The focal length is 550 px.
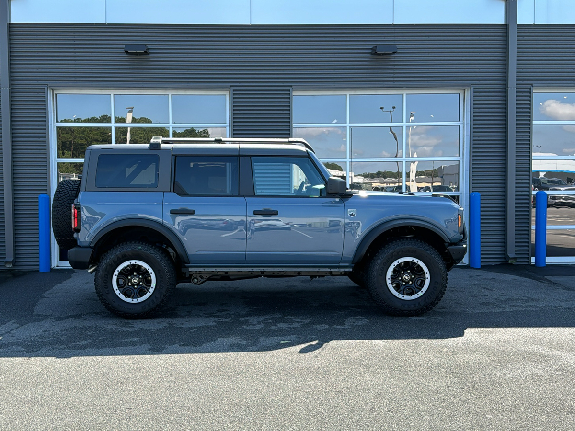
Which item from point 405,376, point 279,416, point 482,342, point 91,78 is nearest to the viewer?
point 279,416

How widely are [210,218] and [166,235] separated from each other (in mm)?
516

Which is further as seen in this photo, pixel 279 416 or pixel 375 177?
pixel 375 177

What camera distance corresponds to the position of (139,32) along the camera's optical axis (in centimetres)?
975

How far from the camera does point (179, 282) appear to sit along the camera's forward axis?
21.1ft

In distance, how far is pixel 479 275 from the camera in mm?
9171

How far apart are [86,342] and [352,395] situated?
265 cm

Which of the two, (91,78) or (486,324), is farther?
(91,78)

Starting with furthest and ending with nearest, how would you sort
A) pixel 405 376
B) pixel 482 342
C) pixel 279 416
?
pixel 482 342, pixel 405 376, pixel 279 416

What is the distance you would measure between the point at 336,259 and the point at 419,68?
5.40 m

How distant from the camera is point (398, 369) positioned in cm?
447

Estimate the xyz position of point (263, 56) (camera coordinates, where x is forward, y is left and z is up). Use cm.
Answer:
(998, 44, 287)

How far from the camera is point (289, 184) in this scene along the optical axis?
626 centimetres

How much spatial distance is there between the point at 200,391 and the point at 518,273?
6.94 meters

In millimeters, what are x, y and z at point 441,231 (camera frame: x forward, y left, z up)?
(6331, -1719, -174)

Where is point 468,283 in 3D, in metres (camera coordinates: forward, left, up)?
(8.40, -2.68, -1.00)

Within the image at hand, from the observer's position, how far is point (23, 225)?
9532mm

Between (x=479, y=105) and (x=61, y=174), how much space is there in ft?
25.3

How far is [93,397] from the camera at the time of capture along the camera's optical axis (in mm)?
3796

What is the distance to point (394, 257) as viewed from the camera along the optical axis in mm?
6202

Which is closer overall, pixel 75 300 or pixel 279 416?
pixel 279 416

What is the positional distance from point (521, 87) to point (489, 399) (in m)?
7.91

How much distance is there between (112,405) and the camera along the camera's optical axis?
12.0 ft
